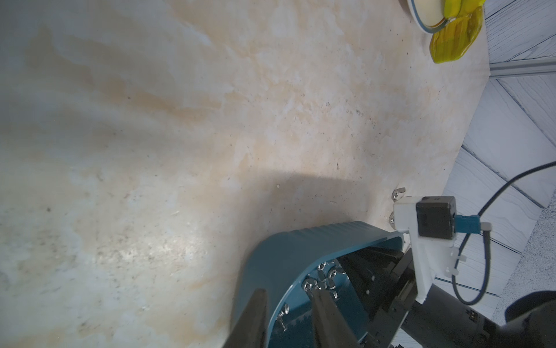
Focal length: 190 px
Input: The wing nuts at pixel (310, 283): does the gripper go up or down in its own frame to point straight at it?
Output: down
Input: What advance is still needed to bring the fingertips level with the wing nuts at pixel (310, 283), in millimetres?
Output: 114 millimeters
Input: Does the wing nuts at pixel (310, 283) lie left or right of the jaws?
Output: right
